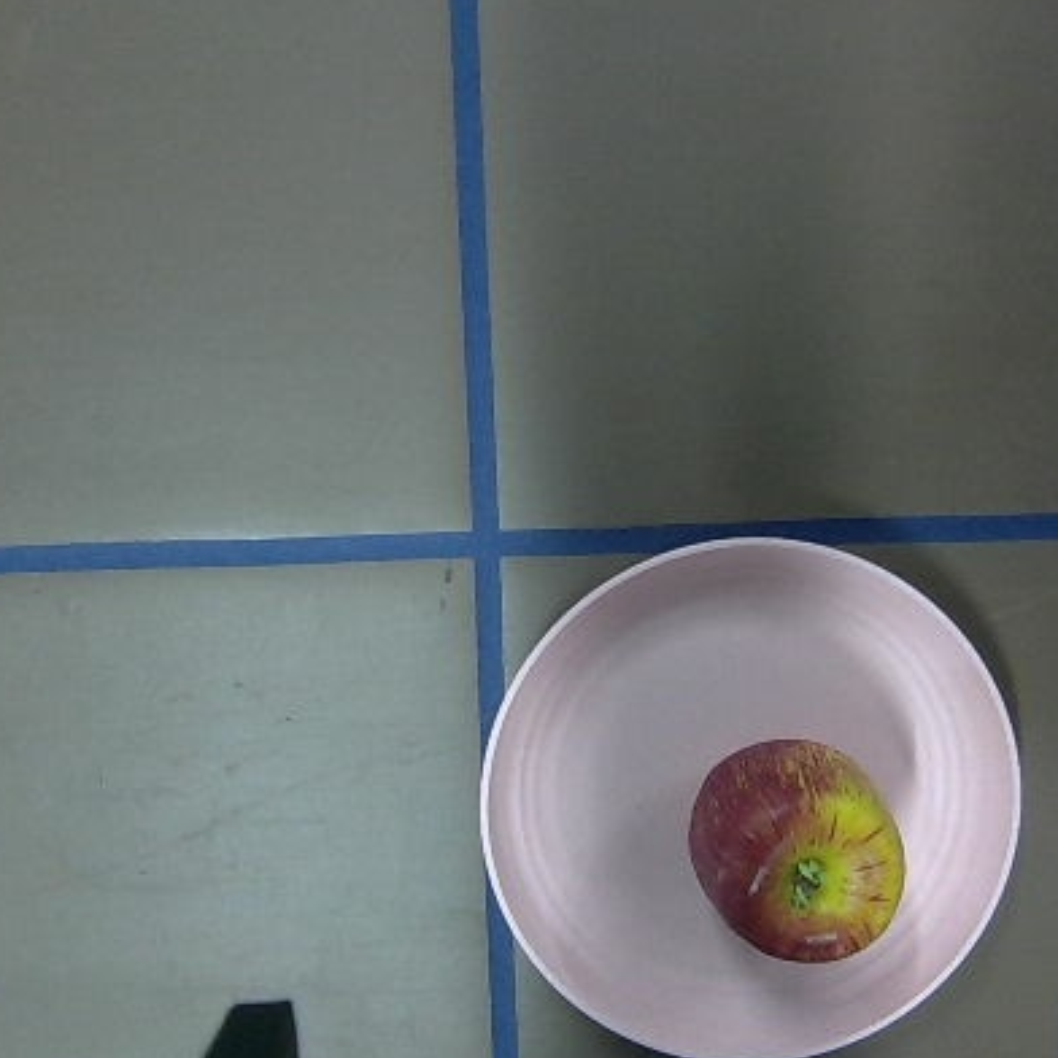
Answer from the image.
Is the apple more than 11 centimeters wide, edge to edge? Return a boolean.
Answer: False
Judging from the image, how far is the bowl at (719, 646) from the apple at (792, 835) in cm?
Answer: 8.5
